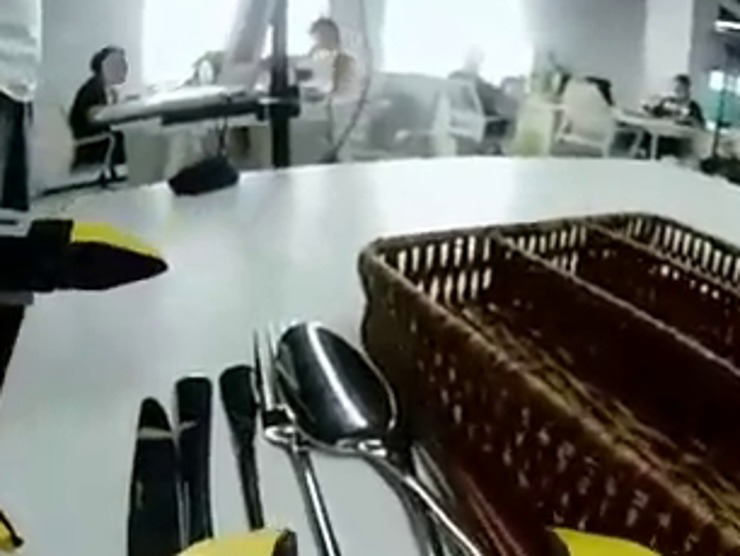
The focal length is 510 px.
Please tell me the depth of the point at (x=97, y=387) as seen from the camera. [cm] About 22.6 cm from the camera.
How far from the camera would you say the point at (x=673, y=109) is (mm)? It's roughly 3569 mm from the lens.
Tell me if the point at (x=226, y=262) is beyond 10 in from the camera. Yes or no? yes
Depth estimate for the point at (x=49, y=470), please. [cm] 17.1 cm or so.
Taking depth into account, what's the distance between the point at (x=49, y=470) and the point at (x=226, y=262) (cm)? About 22.9 cm apart.
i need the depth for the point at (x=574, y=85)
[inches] The depth is 134.9 in.
